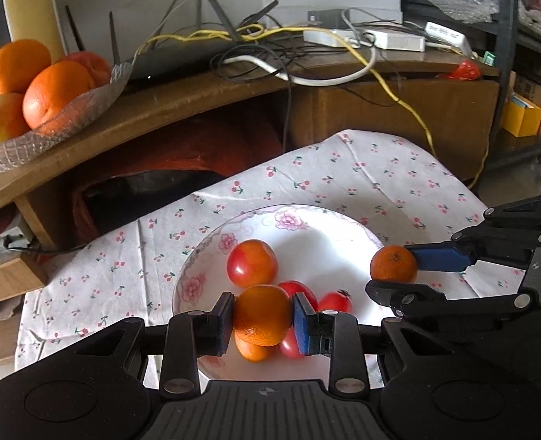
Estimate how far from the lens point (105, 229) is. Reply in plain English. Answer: 36.2 cm, roughly.
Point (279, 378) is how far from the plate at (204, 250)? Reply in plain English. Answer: Just about 13.0 cm.
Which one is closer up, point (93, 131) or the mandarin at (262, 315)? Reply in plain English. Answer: The mandarin at (262, 315).
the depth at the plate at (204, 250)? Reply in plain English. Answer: 25.7 cm, roughly.
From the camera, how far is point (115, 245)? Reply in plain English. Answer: The camera is 31.4 cm from point (115, 245).
